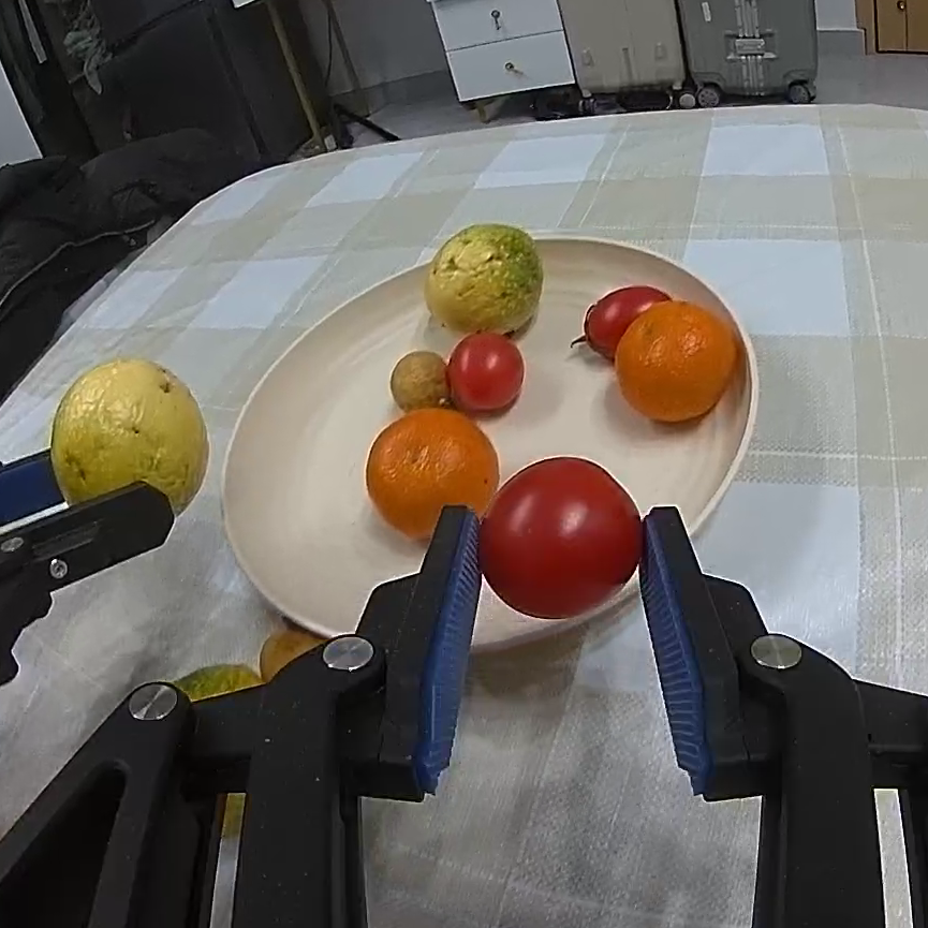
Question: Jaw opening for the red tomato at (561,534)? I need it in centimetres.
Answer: I'd estimate 3.0 cm.

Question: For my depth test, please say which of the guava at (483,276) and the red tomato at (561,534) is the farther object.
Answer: The guava lies farther out.

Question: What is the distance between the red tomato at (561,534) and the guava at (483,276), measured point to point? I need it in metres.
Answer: Just about 0.163 m.

